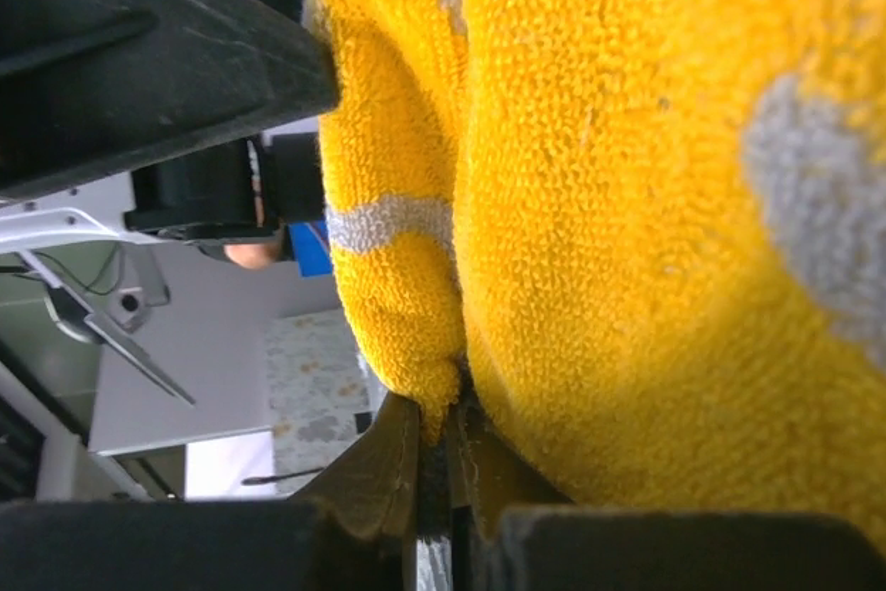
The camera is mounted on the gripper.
what depth is the cloth near column 442, row 426 at
Measure in cm. No need to be exact.

Roughly 11 cm

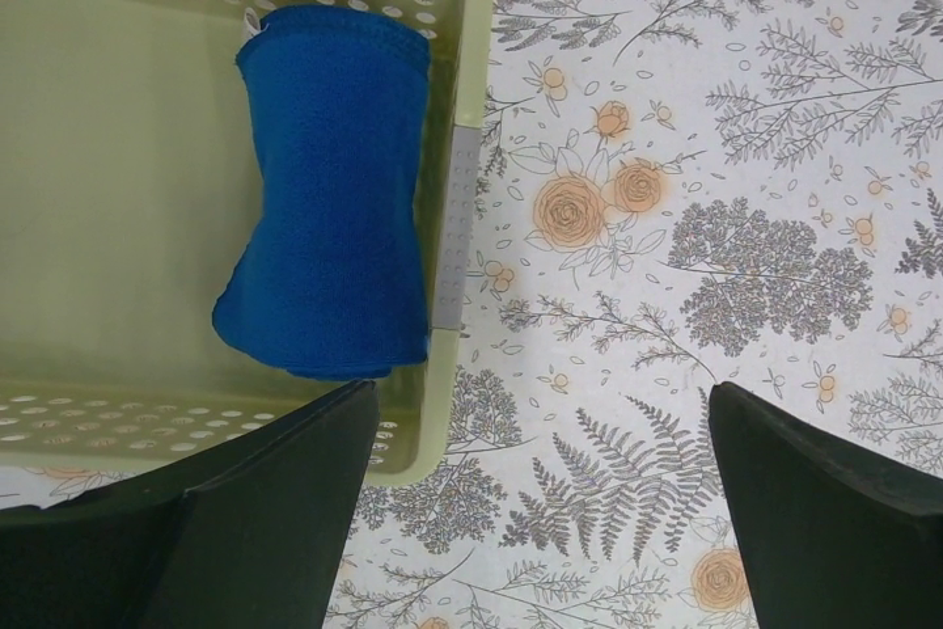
what depth is the basket near column 73, row 406 at
Measure in cm. No need to be exact.

Roughly 25 cm

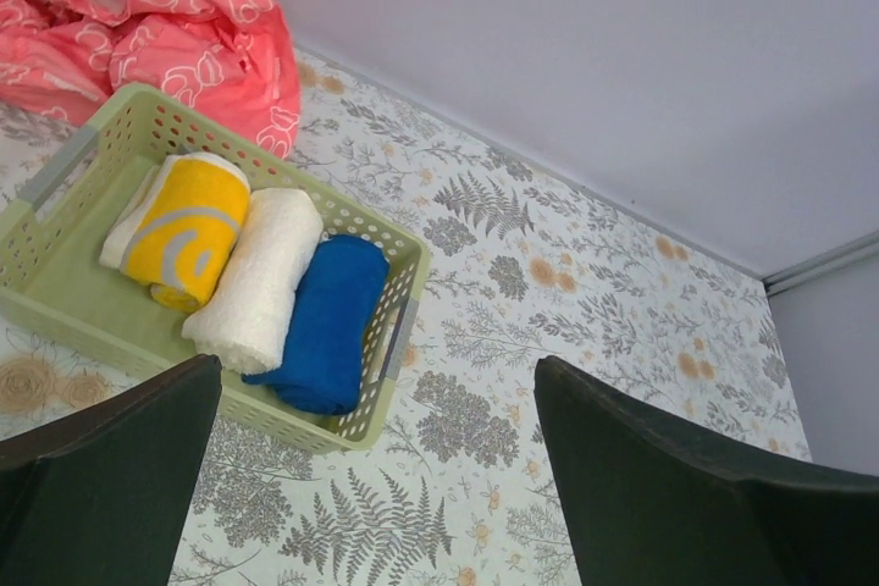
what depth is the pale-green perforated plastic basket near column 86, row 330 at
Measure in cm. No need to be exact.

Roughly 34 cm

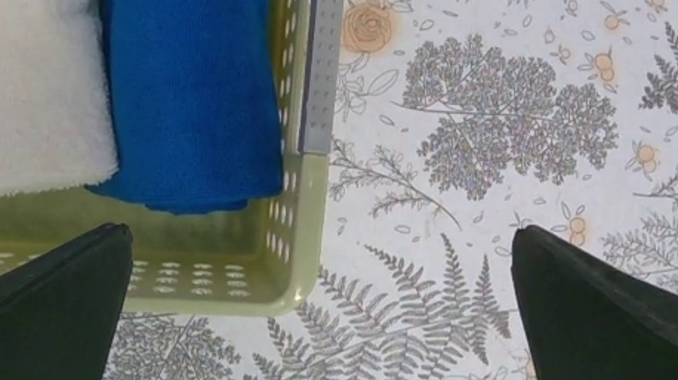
what depth is the royal blue towel near column 190, row 17 at
Measure in cm. No need to be exact.

Roughly 26 cm

